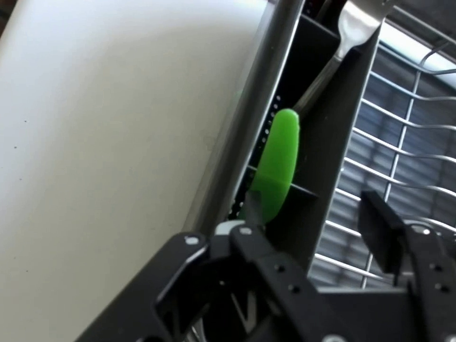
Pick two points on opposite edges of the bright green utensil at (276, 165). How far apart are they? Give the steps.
Real size ≈ 1.9 cm
Opposite edges: (260, 160), (294, 171)
Size in the image = √((294 - 260)² + (171 - 160)²) = 36 px
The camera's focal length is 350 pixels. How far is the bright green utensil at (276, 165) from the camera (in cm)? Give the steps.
Distance from the camera = focal length × real size / size in the image = 350 × 1.9 / 36 = 18.5 cm
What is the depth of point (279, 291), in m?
0.087
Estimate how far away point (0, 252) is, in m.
0.273
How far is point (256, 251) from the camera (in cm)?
11.2
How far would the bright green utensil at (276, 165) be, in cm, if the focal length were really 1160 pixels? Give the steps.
Distance from the camera = focal length × real size / size in the image = 1160 × 1.9 / 36 = 61.2 cm
